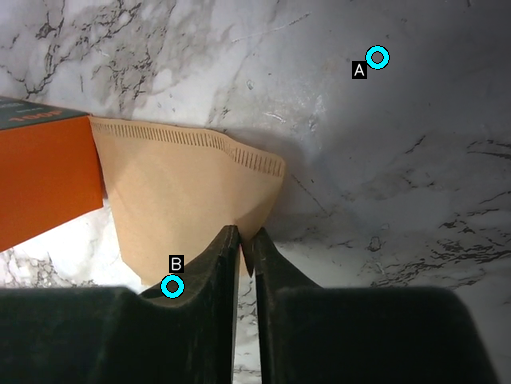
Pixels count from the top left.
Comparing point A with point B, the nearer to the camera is point B.
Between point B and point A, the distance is 92 mm.
